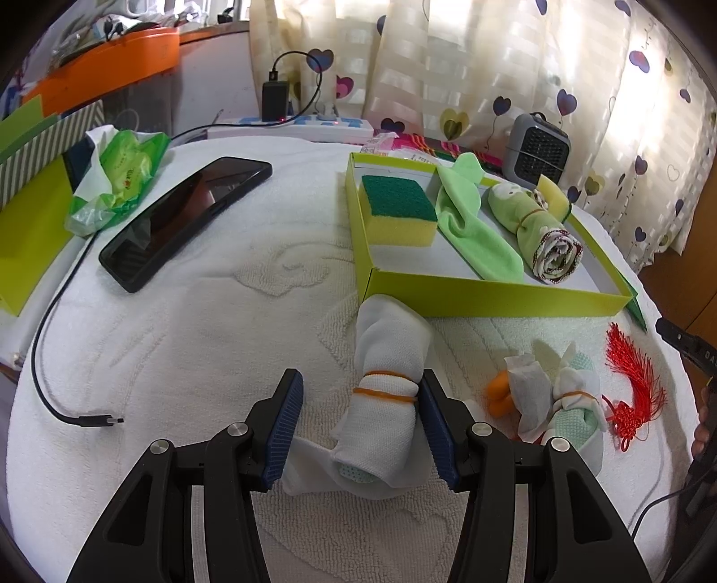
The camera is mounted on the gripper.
Please tell me the depth of the white rolled cloth at (x=386, y=403) as seen from the camera. Report lengths in inches.
Answer:
3.8 inches
Of the light green cloth at (x=475, y=228) and pixel (x=427, y=439), which one is farther from the camera?
Answer:
The light green cloth at (x=475, y=228)
Compare the depth of the lime-green box at (x=493, y=296) and the yellow-green sponge at (x=399, y=208). Which is farther?
Answer:
The yellow-green sponge
Say whether the rolled patterned towel at (x=538, y=228) sits closer to the lens than the grey fan at (x=536, y=150) does. Yes or no?
Answer:
Yes
Depth of pixel (x=434, y=430) from the viewer in inches?
Answer:
3.4 inches
How far is the black phone at (x=179, y=219) away from the white rolled cloth at (x=386, y=403) in inches?
Answer:
7.4 inches
For this image, determine the depth of the black phone at (x=179, y=219). Report lengths in inches.
Answer:
6.6 inches
Give me the depth of pixel (x=544, y=124). Report lengths in inches.
Answer:
11.7 inches
